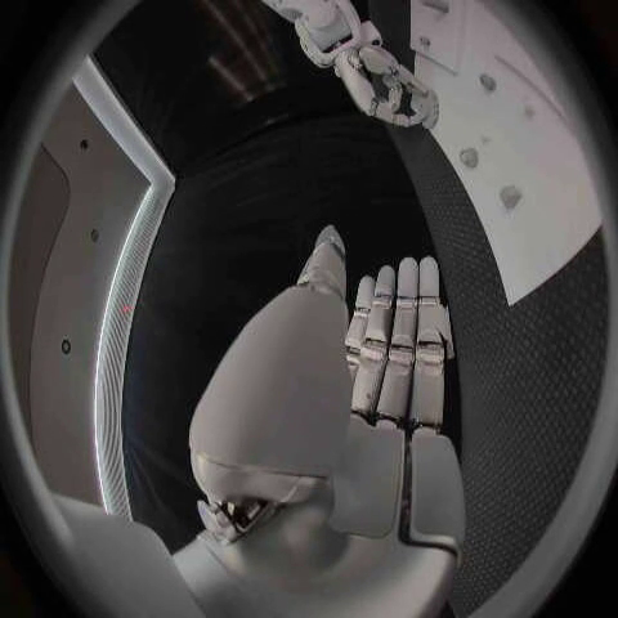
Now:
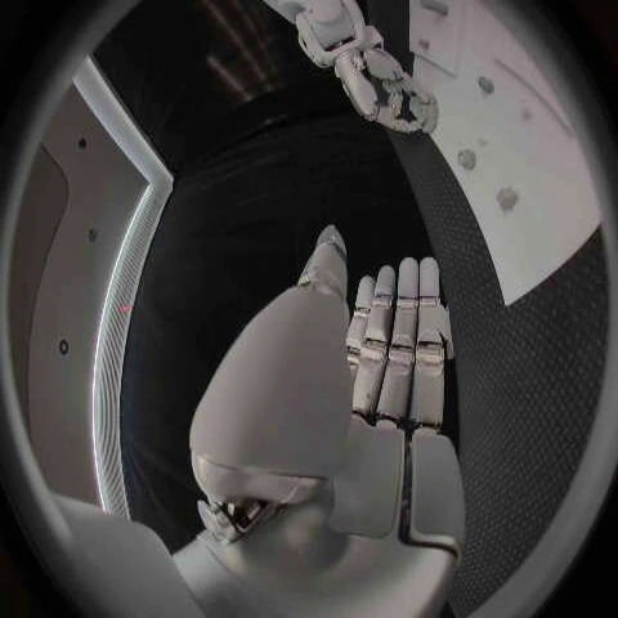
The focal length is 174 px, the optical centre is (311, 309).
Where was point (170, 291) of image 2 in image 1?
[172, 291]
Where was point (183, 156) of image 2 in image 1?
[184, 157]
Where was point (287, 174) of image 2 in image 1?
[288, 174]
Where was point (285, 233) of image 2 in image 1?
[286, 233]
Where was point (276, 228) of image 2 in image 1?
[277, 228]
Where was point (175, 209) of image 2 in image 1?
[177, 209]
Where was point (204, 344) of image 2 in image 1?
[205, 344]
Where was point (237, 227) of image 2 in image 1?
[238, 227]
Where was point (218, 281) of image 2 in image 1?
[219, 281]
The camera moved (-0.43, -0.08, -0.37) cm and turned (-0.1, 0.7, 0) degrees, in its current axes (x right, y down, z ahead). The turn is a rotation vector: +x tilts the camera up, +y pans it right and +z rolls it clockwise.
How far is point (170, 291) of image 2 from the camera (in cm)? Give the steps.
Same point in image 1: (172, 291)
Lens distortion: too large to triangulate
Estimated depth ~ 88.8 cm
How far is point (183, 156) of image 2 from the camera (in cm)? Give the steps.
Same point in image 1: (184, 157)
Lens distortion: too large to triangulate
Estimated depth ~ 111.6 cm
